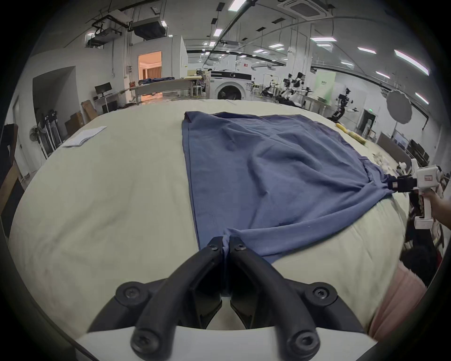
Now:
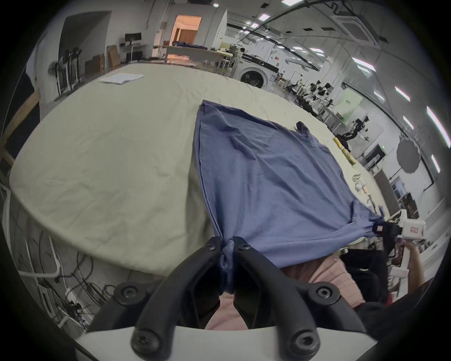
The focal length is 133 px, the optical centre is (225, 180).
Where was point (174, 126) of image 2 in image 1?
[140, 201]
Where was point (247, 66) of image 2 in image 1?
[220, 83]
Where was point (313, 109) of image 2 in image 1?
[295, 102]
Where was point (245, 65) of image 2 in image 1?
[217, 83]
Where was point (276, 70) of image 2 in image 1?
[249, 77]
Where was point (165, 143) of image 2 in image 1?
[130, 247]
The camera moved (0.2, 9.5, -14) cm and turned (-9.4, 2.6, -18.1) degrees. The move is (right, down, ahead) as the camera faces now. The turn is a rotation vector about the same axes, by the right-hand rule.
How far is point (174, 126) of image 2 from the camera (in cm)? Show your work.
Same point in image 1: (140, 201)
Lens distortion: too large to triangulate
Estimated depth ≈ 28.7 cm
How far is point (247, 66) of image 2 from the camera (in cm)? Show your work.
Same point in image 1: (220, 83)
Lens distortion: too large to triangulate
Estimated depth ≈ 140.8 cm
